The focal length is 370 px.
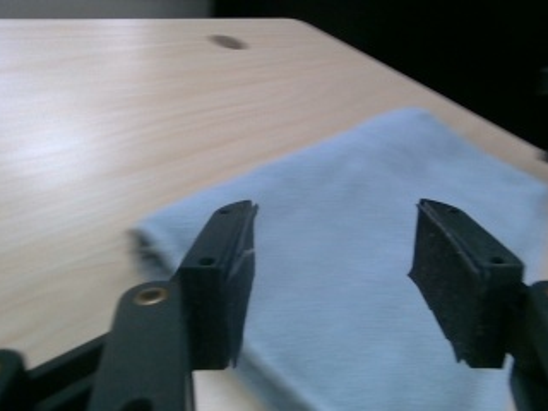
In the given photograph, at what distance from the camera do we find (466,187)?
15.38 inches

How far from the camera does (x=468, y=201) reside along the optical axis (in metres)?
0.370

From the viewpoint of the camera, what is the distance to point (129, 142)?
30.4 cm

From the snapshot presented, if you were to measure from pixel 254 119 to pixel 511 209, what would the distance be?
0.287 m

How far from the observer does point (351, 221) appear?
0.298 metres

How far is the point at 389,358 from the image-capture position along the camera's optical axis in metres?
0.213

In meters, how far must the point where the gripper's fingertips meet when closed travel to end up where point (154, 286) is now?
0.058

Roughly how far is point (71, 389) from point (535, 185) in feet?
1.688

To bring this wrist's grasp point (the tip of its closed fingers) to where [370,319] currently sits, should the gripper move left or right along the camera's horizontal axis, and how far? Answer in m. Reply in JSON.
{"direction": "right", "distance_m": 0.044}

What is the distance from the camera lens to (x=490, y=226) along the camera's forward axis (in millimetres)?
344

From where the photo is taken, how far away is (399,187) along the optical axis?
346mm

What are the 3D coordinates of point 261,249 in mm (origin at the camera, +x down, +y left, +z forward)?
(29, 8, 251)

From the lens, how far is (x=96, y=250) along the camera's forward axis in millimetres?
222

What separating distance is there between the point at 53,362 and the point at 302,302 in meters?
0.177

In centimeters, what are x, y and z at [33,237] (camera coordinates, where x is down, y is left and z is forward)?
(1.8, 13.5, 21.9)

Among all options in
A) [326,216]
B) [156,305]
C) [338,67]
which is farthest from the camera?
[338,67]

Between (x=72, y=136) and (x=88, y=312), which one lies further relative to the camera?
(x=72, y=136)

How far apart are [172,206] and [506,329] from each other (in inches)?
8.50

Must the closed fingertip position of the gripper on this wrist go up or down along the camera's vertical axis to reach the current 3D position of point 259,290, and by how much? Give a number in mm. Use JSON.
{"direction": "down", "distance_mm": 44}

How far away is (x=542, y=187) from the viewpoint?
17.13 inches

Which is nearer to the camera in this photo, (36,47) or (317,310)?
(317,310)

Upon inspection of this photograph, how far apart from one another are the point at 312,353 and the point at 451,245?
0.146m

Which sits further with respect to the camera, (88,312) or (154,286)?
(88,312)

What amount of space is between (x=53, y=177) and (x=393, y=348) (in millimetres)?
245

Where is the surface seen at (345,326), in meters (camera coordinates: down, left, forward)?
(0.073, -0.044, 0.223)

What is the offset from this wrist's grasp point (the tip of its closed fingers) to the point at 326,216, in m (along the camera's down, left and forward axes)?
(0.001, -0.024, 0.178)

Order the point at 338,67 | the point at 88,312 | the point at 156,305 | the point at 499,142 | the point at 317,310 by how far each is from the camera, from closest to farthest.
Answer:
the point at 156,305
the point at 88,312
the point at 317,310
the point at 499,142
the point at 338,67
